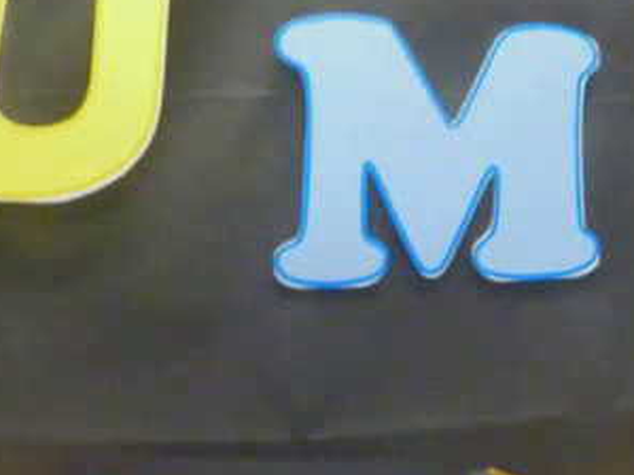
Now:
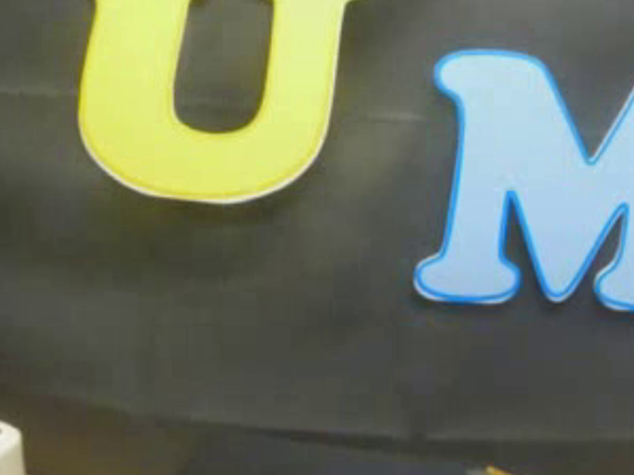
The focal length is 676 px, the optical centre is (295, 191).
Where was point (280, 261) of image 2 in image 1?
[128, 260]
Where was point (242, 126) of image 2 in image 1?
[70, 115]
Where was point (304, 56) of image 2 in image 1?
[130, 35]
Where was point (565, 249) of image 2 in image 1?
[434, 220]
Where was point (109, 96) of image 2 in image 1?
out of view
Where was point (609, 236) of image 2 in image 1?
[481, 202]
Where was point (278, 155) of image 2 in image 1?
[110, 144]
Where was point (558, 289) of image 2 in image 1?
[432, 264]
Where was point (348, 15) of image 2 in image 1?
out of view
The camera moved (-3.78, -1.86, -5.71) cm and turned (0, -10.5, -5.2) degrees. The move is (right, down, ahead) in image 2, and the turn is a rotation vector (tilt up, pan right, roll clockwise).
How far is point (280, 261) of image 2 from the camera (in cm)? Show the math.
Match in image 1: (128, 260)
Lens distortion: too large to triangulate
Depth ≈ 74.0 cm
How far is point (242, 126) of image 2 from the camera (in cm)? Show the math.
Match in image 1: (70, 115)
Lens distortion: too large to triangulate
Depth ≈ 77.1 cm
